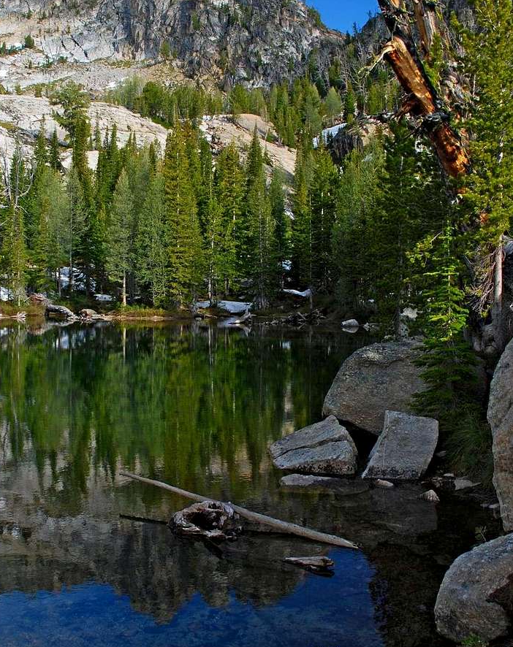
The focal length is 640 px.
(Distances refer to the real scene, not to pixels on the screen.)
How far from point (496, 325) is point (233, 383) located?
1480 centimetres

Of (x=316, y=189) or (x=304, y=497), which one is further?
(x=316, y=189)

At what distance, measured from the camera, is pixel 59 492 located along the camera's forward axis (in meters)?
14.5

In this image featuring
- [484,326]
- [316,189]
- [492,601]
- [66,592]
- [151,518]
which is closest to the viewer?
[492,601]

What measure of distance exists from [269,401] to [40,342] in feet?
86.7

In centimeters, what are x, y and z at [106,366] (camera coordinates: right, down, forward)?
(-834, 241, 3510)

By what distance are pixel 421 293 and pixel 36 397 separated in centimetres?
1587

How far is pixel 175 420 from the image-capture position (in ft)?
72.8

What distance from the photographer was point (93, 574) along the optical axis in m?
10.4

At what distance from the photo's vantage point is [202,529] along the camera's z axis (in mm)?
12222

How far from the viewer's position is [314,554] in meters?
11.5

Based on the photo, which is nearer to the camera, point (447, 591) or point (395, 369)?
point (447, 591)

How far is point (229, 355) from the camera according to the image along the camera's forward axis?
40.6m

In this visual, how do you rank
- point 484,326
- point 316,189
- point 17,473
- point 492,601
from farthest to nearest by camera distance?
point 316,189 → point 484,326 → point 17,473 → point 492,601

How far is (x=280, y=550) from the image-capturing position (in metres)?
11.7

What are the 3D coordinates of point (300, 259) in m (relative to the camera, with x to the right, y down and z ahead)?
(5.24, -7.65, 76.88)

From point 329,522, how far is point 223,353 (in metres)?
29.1

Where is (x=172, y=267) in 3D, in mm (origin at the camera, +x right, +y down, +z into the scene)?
(-10219, -6798, 77394)

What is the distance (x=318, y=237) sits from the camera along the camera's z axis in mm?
74580

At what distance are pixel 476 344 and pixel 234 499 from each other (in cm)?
905

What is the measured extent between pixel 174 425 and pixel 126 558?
10.5 meters

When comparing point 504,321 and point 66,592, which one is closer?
point 66,592

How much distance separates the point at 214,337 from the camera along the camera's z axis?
53.7m
